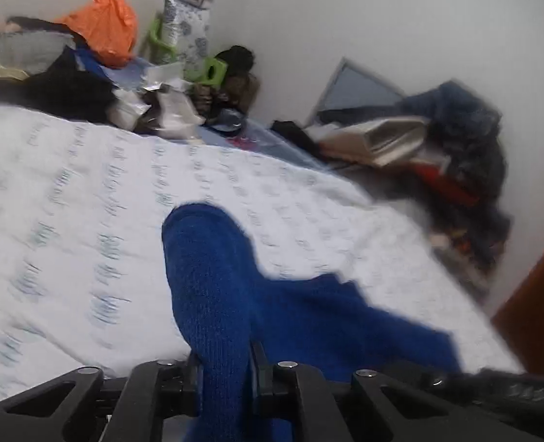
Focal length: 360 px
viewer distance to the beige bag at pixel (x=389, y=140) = 158.3 centimetres
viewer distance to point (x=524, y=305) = 169.4 centimetres
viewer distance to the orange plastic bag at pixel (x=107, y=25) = 110.9 centimetres
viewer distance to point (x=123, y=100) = 64.3 centimetres
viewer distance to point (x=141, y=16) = 194.9 centimetres
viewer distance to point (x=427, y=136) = 159.4 centimetres
